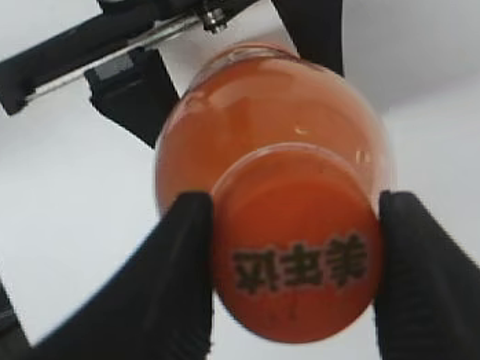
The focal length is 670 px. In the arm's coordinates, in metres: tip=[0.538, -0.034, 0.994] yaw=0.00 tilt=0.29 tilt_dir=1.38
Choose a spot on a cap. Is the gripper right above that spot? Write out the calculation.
Cap: at (295, 265)
Where the gripper would land: (297, 245)
Error right in the picture ≈ -0.001 m
Error up in the picture ≈ 0.001 m
Picture right, in the arm's axes = (cos(yaw), sin(yaw)) = (cos(0.00), sin(0.00)) = (1.000, 0.000)
Picture up, in the arm's axes = (-sin(yaw), cos(yaw)) = (0.000, 1.000)
Move = error right × picture right + error up × picture up = -0.001 × (1.000, 0.000) + 0.001 × (0.000, 1.000) = (-0.001, 0.001) m
New position = tip + move = (0.538, -0.034) + (-0.001, 0.001) = (0.537, -0.033) m
Distance to move = √((-0.001)² + 0.001²) = 0.001 m
Lined up (within 0.02 m)? 0.001 < 0.02, so yes
